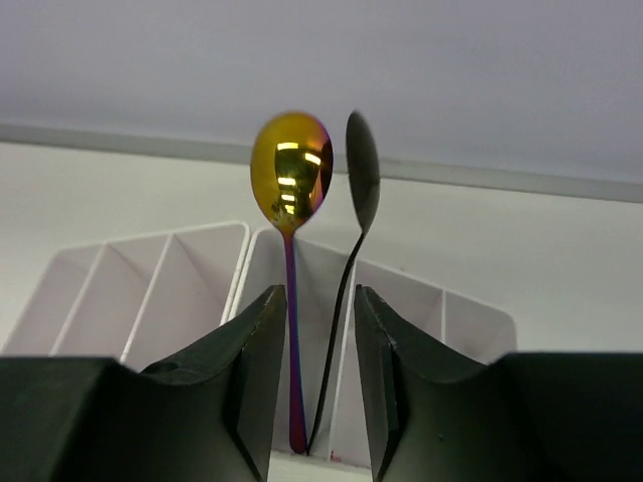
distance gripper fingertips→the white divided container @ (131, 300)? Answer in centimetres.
around 14.8 cm
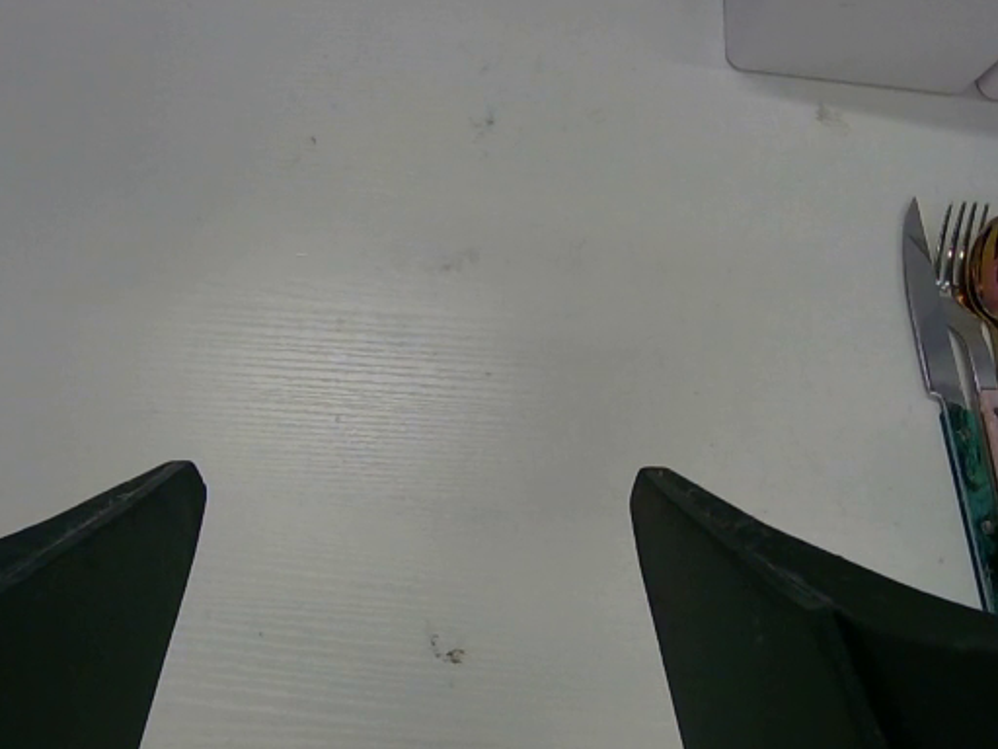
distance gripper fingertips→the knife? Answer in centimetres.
around 33.6 cm
